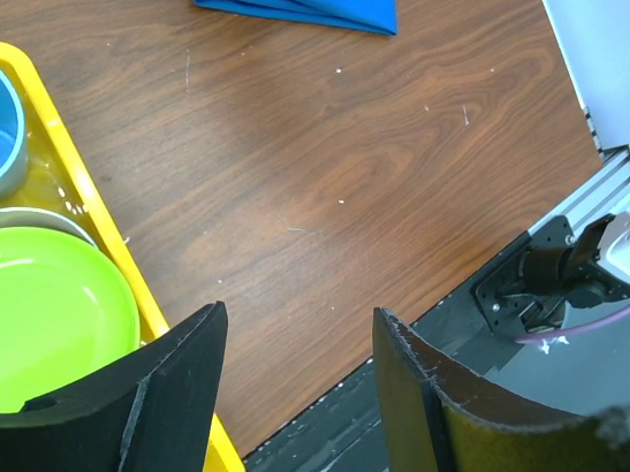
[INFO] proximity winner the point at <412, 433> vs the point at <325, 446>: the point at <412, 433>
[INFO] which farther the point at <224, 187> vs the point at <576, 246>: the point at <576, 246>
[INFO] the point at <154, 373> range from camera: 8.7 centimeters
[INFO] the point at <189, 240> depth estimate: 40.7 centimeters
[INFO] point-to-point distance the point at <224, 187>–the point at <412, 433>: 36.2 centimeters
[INFO] the point at <628, 233> z distance from camera: 41.6 centimeters
